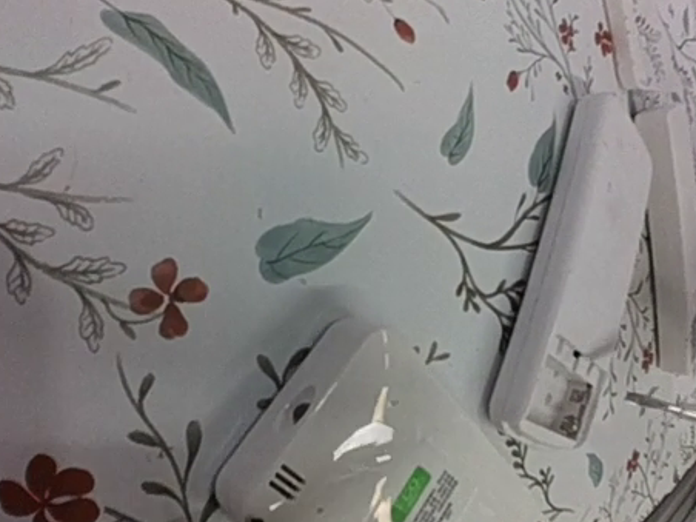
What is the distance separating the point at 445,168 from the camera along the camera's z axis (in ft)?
0.47

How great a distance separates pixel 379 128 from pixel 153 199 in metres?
0.06

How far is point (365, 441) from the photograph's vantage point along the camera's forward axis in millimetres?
107

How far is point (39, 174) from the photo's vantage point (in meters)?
0.08

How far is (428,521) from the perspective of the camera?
120 millimetres

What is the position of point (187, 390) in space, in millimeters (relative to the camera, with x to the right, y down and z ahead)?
(-32, 25, 100)

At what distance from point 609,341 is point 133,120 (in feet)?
0.56

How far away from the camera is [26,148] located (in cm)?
7.9

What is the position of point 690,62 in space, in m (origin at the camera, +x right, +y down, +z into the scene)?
(0.235, -0.144, 0.295)

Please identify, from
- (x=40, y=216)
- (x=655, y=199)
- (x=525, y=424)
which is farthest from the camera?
(x=655, y=199)

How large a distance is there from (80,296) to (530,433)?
0.14 meters

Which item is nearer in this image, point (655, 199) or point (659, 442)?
point (655, 199)

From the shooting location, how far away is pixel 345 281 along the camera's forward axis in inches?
4.86

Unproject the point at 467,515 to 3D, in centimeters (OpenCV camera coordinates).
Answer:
(3.2, 6.9, 12.9)

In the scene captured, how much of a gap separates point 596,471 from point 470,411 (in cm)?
11.9

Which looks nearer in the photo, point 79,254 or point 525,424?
point 79,254

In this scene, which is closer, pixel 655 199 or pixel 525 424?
pixel 525 424

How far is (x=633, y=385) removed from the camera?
241mm

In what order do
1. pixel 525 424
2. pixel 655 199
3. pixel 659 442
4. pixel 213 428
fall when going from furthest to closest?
1. pixel 659 442
2. pixel 655 199
3. pixel 525 424
4. pixel 213 428

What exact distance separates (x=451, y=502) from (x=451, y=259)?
6.7cm

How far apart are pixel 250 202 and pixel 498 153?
0.09m

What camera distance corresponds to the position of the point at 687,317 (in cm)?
23.5

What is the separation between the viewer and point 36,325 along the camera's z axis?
0.08 metres
